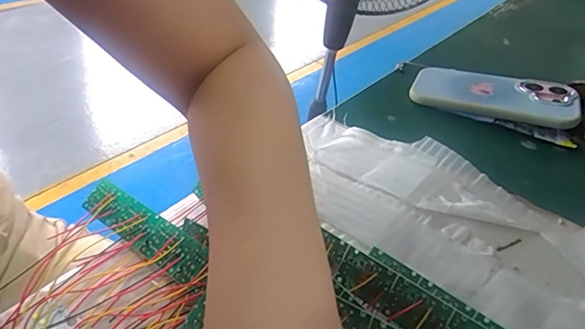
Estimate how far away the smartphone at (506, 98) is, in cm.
49.4
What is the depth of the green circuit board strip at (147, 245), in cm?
29.0
